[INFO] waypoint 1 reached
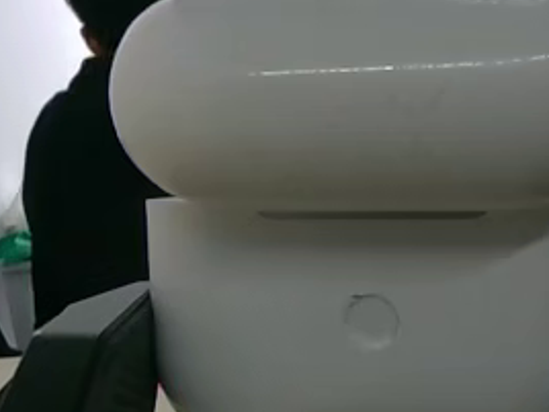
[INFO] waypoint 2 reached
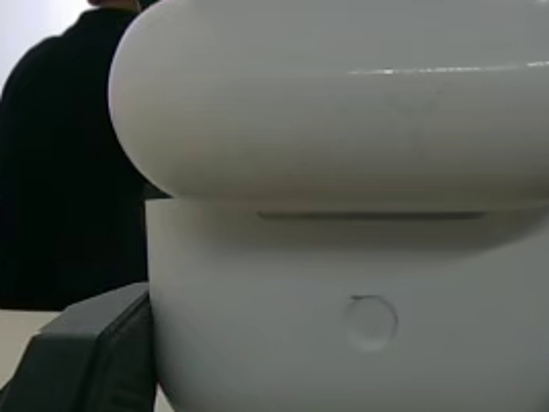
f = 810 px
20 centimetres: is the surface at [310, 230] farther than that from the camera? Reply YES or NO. NO.
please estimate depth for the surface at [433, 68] 7.5 centimetres.
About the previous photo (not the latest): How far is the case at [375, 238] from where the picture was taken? 8.4 centimetres.
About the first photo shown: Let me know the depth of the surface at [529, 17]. 7.5 centimetres.
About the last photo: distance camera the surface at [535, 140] 7.5 centimetres.
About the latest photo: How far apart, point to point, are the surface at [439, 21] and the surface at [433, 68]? 0.6 centimetres.
